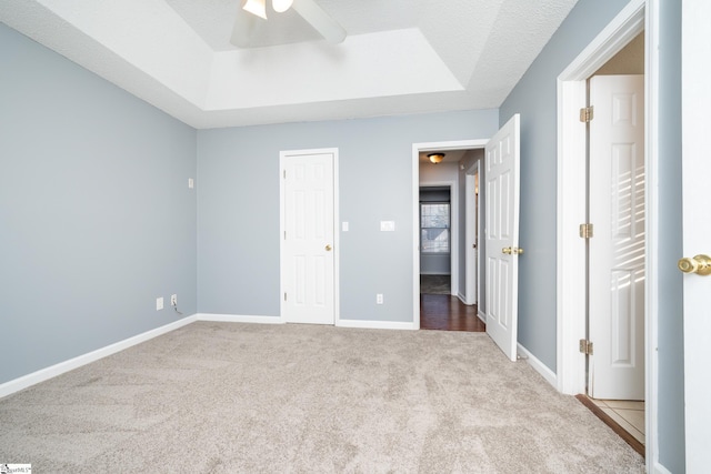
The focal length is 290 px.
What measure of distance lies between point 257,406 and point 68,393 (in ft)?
4.32

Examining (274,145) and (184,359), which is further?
(274,145)

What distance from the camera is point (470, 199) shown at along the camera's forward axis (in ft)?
15.2

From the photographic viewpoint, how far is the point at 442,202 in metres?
8.14

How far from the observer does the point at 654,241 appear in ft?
3.91

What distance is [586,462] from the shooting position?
1.31 metres

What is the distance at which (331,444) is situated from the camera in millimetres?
1432

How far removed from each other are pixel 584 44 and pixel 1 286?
391 centimetres

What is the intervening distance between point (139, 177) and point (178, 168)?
22.3 inches

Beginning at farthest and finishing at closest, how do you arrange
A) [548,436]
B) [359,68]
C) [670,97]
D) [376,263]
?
[376,263] > [359,68] > [548,436] > [670,97]

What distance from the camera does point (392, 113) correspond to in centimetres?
335

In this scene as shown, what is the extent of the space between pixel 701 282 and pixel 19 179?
143 inches

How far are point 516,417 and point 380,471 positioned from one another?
0.88 meters

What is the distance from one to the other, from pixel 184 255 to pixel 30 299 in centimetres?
153

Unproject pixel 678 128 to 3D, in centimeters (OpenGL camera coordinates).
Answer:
(121, 41, -109)

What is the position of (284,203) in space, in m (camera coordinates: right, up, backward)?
(-0.88, 0.41, -3.62)

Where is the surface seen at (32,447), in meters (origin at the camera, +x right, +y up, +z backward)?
(-1.57, -1.03, -1.42)

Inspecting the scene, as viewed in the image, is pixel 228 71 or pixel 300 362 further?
pixel 228 71

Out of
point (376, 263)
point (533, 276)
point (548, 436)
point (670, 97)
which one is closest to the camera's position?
point (670, 97)

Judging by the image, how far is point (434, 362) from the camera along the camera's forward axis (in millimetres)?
2418

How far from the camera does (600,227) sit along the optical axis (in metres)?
1.85

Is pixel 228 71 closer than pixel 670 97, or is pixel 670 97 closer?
pixel 670 97

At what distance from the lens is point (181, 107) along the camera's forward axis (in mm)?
3098
